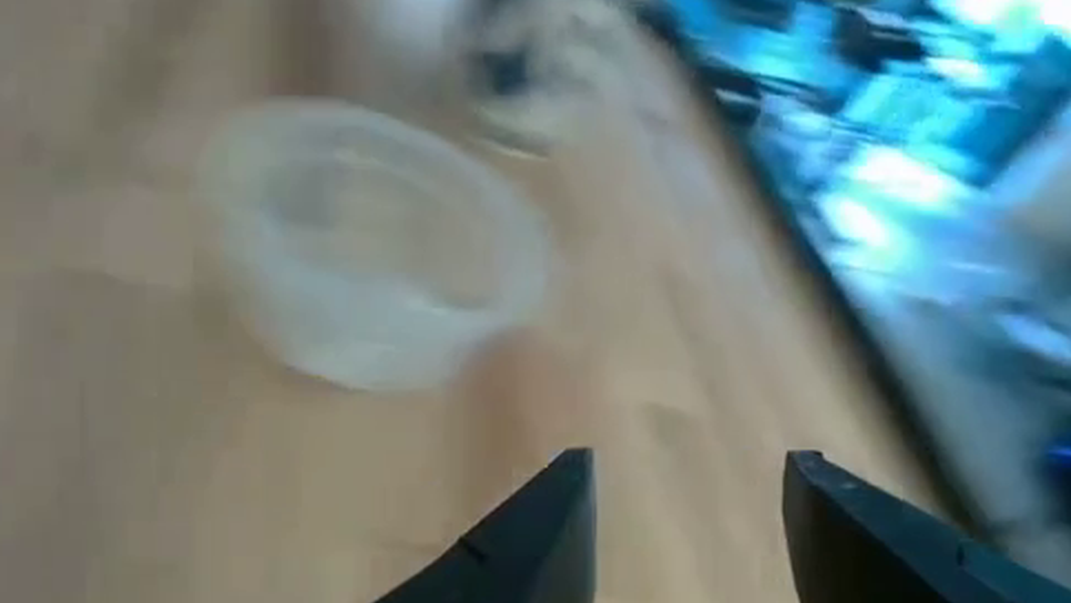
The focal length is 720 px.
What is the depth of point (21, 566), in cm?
16.2
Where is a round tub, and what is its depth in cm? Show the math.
Position in the image: (378, 267)
Edges: (200, 185), (527, 316)
Span in the image = √((527 - 200)² + (316 - 185)²) = 352 px
True span ≈ 13.6 cm
Depth = focal length × true span / span in the image = 720 × 13.6 / 352 = 27.8 cm
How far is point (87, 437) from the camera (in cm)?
18.8
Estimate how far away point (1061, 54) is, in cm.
311.7
